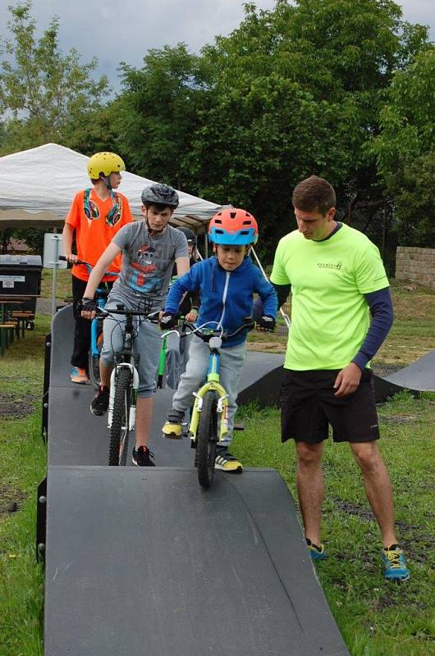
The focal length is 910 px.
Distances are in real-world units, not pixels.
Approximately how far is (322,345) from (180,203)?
11553 mm

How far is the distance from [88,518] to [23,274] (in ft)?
39.4

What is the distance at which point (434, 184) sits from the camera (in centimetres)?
2873

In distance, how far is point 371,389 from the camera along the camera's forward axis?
14.8 feet

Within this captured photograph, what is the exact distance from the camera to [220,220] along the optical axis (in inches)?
192

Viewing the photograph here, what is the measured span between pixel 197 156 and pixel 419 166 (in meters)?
7.24

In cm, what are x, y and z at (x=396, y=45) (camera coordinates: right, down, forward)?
(723, -1145, 3669)

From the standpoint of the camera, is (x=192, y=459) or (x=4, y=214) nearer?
(x=192, y=459)

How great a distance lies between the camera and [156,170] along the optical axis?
3081 centimetres

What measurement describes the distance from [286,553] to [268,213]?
93.1 feet

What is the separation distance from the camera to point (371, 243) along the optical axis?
4461mm

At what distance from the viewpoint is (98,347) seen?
721 centimetres

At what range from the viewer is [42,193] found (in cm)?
1420

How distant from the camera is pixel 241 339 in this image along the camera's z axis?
5.16 metres

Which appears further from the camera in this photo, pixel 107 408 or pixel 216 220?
pixel 107 408

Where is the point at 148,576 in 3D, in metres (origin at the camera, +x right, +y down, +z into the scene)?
(-0.28, 1.01, 3.67)

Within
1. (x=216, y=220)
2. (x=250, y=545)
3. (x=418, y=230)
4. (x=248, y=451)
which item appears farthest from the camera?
(x=418, y=230)

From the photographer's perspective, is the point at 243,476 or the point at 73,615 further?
the point at 243,476

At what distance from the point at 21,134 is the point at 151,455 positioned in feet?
131

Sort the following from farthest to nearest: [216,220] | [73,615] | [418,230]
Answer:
1. [418,230]
2. [216,220]
3. [73,615]

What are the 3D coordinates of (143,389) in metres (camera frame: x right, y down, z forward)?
(-0.48, 0.40, 5.85)

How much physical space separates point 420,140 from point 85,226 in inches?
971

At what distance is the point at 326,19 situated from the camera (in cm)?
3712
